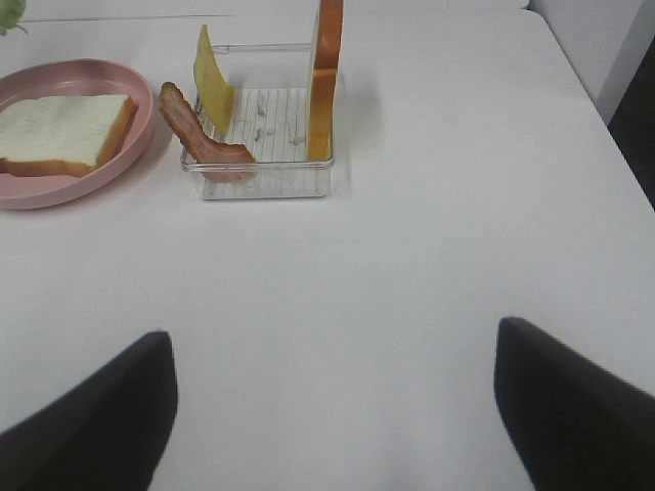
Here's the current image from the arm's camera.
Depth-wise, which is further back, the spot at pixel x=204, y=53 or the spot at pixel x=514, y=458?
=> The spot at pixel x=204, y=53 is more distant.
Estimate the extra distance from the camera to the spot at pixel x=153, y=201 compared with the spot at pixel x=83, y=293.
=> That's about 6.3 centimeters.
Depth estimate for the spot at pixel x=413, y=343, please.
=> 37.7 centimeters.
Can you tell how much farther the camera is from the spot at pixel x=214, y=26 than from the spot at pixel x=295, y=303?
=> I'd say 26.5 centimeters.
Compute the norm of the vector from the spot at pixel x=514, y=458 to the spot at pixel x=83, y=293.
=> Around 33.8 centimeters, point to point.
